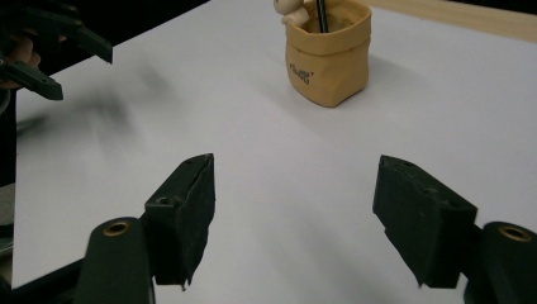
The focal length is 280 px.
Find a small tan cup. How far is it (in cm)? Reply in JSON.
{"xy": [324, 56], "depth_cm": 23.1}
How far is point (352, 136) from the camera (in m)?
0.242
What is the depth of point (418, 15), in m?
0.396
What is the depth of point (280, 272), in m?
0.179
